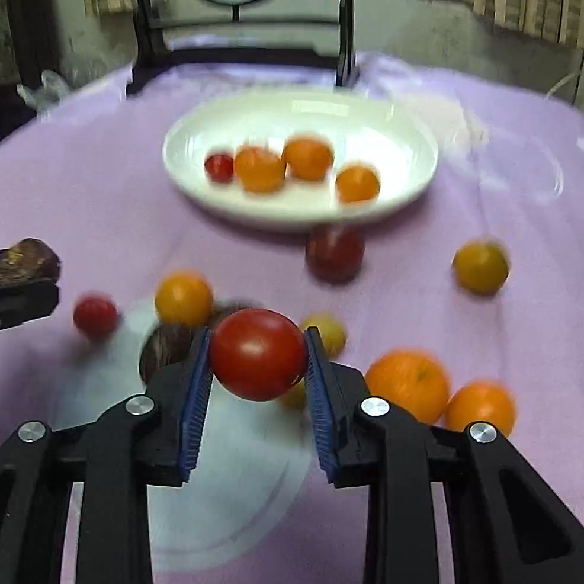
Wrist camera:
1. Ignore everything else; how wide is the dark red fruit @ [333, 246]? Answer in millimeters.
37 millimeters
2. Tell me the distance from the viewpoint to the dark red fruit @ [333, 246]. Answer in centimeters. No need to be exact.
23 centimeters
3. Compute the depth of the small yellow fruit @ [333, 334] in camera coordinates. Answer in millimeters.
190 millimeters
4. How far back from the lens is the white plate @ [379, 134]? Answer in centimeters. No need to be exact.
37 centimeters
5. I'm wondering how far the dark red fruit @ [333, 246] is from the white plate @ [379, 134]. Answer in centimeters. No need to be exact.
20 centimeters
